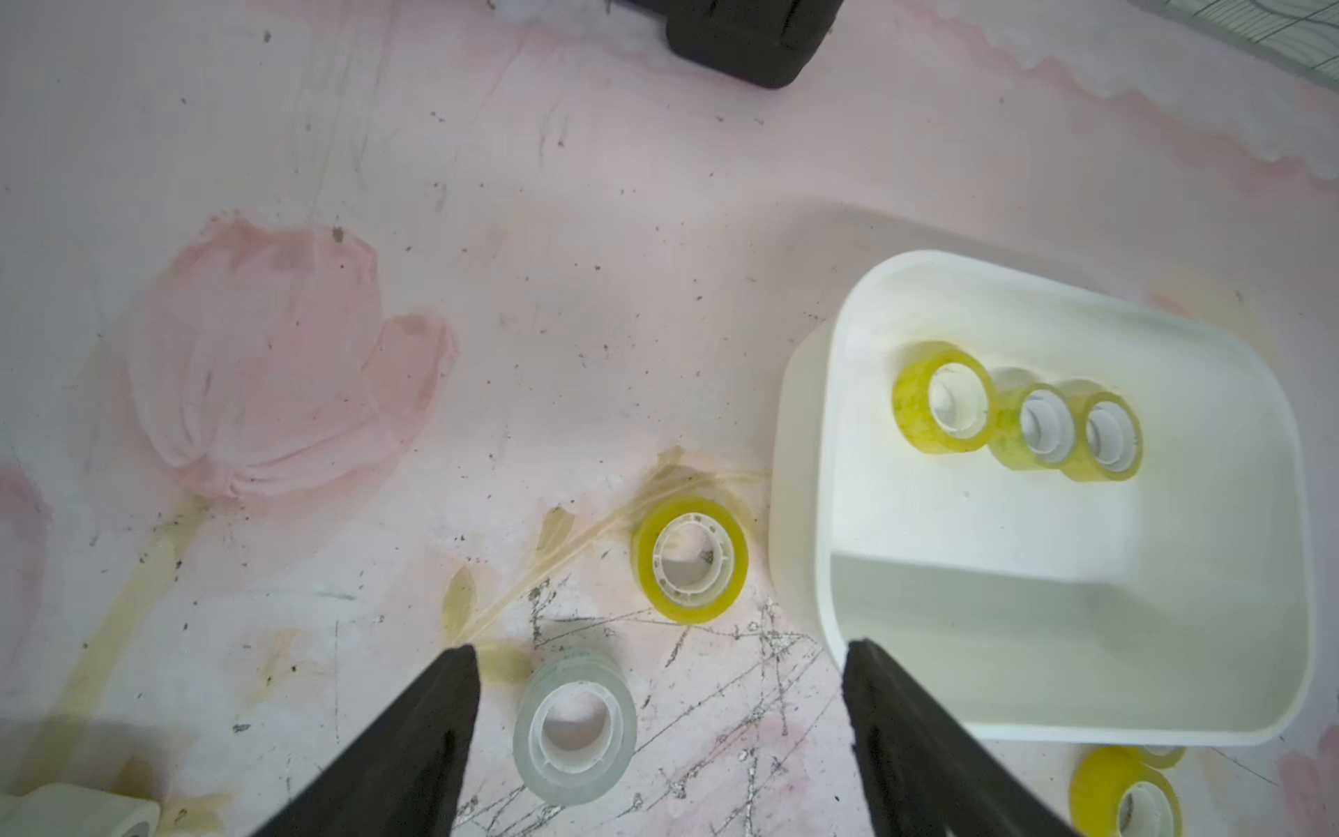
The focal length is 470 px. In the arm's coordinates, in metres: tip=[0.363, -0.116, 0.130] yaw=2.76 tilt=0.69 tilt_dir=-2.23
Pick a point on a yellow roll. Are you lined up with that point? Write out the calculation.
Yellow roll: pixel (691, 561)
Going straight down, the gripper lands at: (603, 584)
Error right in the picture ≈ 0.039 m
Error up in the picture ≈ 0.008 m
Picture right, in the arm's axes = (cos(yaw), sin(yaw)) = (cos(2.76), sin(2.76)) = (-0.928, 0.372)
Picture up, in the arm's axes = (-sin(yaw), cos(yaw)) = (-0.372, -0.928)
Move = error right × picture right + error up × picture up = 0.039 × (-0.928, 0.372) + 0.008 × (-0.372, -0.928) = (-0.039, 0.007) m
Goal = tip + move = (0.363, -0.116) + (-0.039, 0.007) = (0.324, -0.109) m
Distance to move = √((-0.039)² + 0.007²) = 0.040 m
Lined up (within 0.02 m)? 0.040 ≥ 0.02, so no
